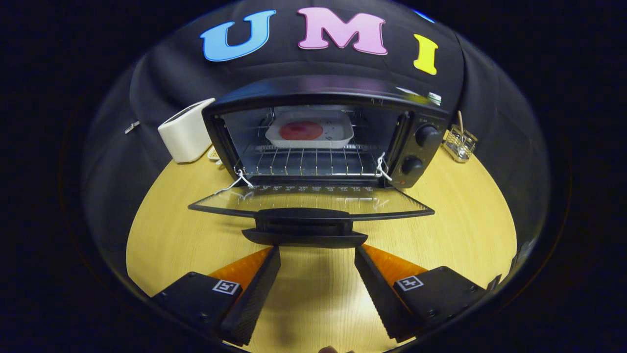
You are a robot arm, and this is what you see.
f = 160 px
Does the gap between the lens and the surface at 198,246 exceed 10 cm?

Yes

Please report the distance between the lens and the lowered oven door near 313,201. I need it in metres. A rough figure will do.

0.26 m

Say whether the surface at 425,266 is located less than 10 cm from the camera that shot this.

No

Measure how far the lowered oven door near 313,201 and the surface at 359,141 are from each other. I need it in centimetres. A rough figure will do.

17 cm

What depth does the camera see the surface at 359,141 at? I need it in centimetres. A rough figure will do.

32 cm

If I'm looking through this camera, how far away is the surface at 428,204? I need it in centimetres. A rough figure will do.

26 cm

